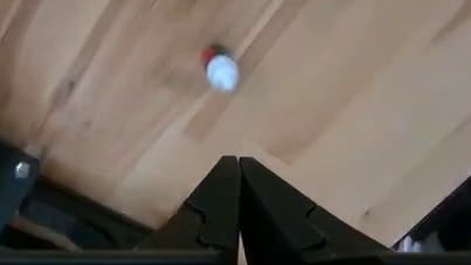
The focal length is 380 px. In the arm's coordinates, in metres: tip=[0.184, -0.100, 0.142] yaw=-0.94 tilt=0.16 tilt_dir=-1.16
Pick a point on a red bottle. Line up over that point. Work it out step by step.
Red bottle: at (220, 71)
Where the gripper would land: (188, 55)
Offset right in the picture ≈ 0.014 m
Offset up in the picture ≈ -0.001 m
Picture right, in the arm's axes = (cos(yaw), sin(yaw)) = (cos(-0.94), sin(-0.94)) = (0.590, -0.808)
Picture up, in the arm's axes = (-sin(yaw), cos(yaw)) = (0.808, 0.590)
Move = offset right × picture right + offset up × picture up = 0.014 × (0.590, -0.808) + (-0.001) × (0.808, 0.590) = (0.007, -0.012) m
Target = tip + move = (0.184, -0.100) + (0.007, -0.012) = (0.191, -0.112) m
Length of the move = √(0.007² + (-0.012)²) = 0.014 m
Lined up before the move (within 0.02 m)? 0.014 < 0.02, so yes
